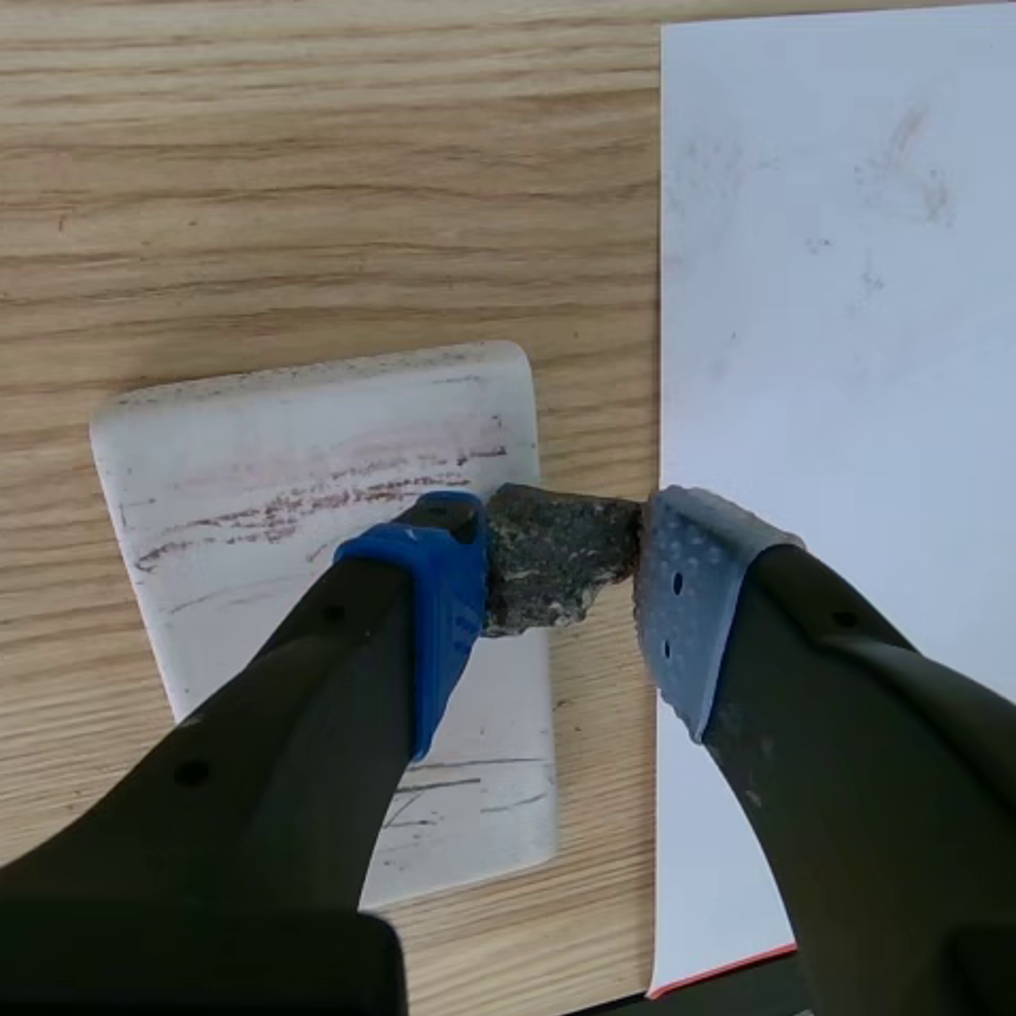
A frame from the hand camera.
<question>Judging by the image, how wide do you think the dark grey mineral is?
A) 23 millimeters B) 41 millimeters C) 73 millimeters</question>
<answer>A</answer>
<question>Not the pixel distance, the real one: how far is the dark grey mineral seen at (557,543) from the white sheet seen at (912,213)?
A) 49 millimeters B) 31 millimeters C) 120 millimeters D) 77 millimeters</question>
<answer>D</answer>
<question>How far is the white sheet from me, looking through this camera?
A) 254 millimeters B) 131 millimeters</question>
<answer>B</answer>
